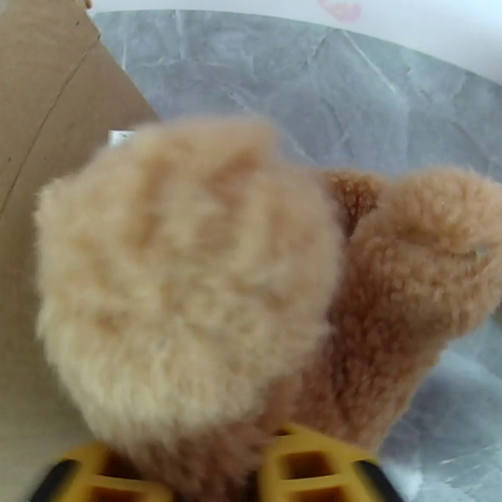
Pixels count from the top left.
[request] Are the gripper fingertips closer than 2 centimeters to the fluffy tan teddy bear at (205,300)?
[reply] nope
